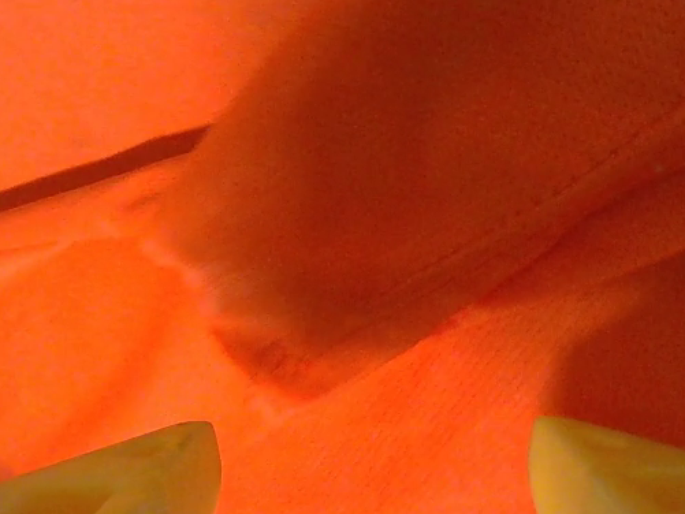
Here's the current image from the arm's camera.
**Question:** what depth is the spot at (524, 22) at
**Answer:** 8.9 centimetres.

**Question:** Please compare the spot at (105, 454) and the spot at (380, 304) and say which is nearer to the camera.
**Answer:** The spot at (105, 454).

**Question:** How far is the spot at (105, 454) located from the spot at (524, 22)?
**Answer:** 9.6 centimetres.

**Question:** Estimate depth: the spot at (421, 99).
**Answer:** 9.9 centimetres.

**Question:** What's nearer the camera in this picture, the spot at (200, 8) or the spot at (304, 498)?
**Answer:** The spot at (200, 8).

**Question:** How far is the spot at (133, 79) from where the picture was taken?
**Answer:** 13.4 centimetres.

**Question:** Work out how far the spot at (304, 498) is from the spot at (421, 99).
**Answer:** 10.3 centimetres.

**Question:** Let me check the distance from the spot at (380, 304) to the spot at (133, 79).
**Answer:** 8.5 centimetres.

